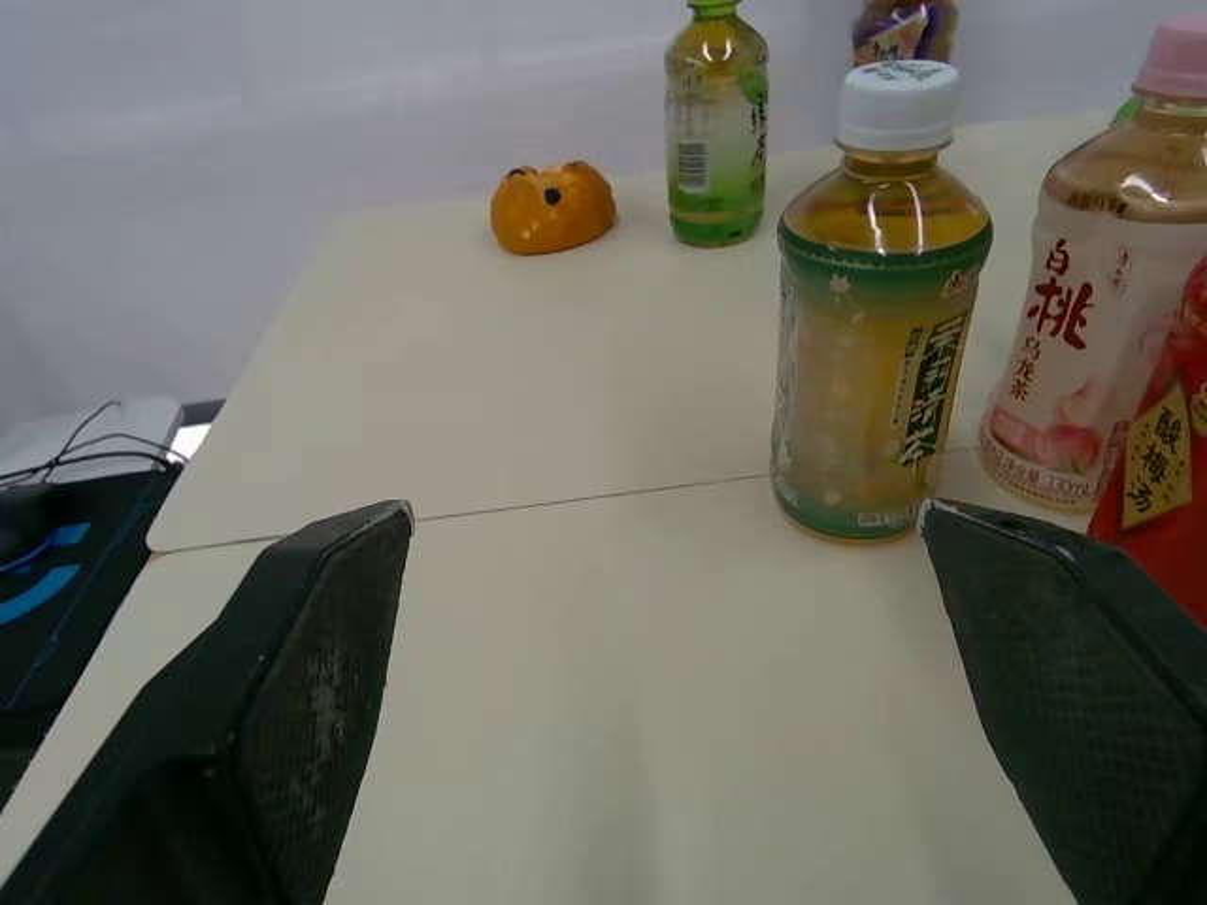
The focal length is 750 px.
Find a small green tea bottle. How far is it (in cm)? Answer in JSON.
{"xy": [877, 340], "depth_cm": 21.4}
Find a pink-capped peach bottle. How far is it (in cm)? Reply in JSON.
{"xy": [1111, 283], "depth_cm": 22.1}
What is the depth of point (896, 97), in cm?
19.0
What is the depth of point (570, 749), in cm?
22.2
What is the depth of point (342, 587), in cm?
7.6
